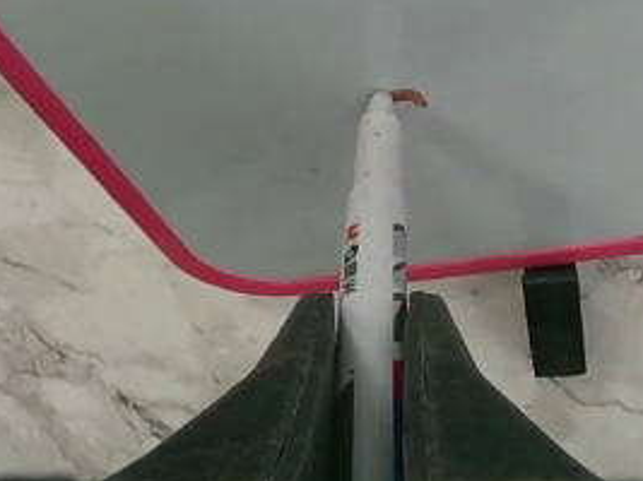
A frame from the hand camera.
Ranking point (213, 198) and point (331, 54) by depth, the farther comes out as point (213, 198).
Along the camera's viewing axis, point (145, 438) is 11.0 in out.
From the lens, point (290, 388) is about 4.1 in away.
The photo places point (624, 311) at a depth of 9.5 in.
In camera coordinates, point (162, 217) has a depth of 8.7 in.
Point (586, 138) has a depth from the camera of 7.4 in.
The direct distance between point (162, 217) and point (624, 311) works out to 4.7 in.
